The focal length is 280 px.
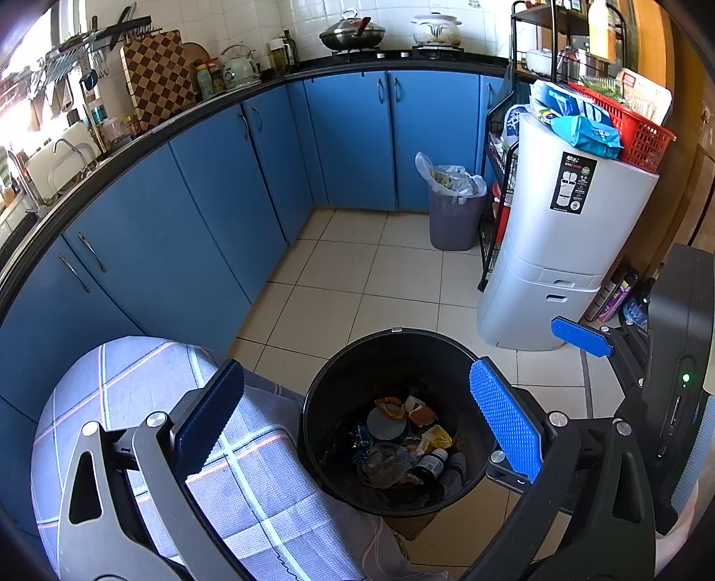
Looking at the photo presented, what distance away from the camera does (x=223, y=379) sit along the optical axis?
0.288 feet

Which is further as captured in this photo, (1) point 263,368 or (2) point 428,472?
(1) point 263,368

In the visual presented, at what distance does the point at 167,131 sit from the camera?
51.5 cm

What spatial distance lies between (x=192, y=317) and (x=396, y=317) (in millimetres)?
692

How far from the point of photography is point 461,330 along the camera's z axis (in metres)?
0.91

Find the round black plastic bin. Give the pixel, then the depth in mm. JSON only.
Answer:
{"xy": [312, 402], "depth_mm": 292}

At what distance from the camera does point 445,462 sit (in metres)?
0.40

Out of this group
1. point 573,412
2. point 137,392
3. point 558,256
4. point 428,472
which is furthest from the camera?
point 573,412

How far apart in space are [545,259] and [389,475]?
1.894 feet

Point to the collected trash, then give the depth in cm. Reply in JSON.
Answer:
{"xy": [404, 440], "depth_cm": 41.5}

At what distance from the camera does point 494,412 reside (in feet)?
0.27

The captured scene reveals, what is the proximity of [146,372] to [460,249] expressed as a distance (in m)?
1.19

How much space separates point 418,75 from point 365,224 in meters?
0.78

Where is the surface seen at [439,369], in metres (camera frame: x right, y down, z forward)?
(0.117, 0.115, 0.364)

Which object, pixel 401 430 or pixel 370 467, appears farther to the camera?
pixel 401 430

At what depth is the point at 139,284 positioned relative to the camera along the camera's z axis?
529 millimetres

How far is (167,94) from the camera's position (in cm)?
72.4

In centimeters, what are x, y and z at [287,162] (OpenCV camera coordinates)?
(-30.8, -56.1, 112.1)

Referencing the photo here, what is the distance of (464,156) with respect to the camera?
1053 millimetres
